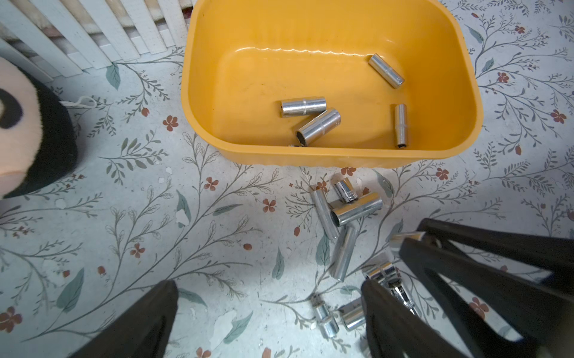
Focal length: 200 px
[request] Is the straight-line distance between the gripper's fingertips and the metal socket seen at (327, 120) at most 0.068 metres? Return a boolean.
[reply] False
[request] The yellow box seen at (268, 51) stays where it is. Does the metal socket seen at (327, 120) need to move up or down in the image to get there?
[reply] up
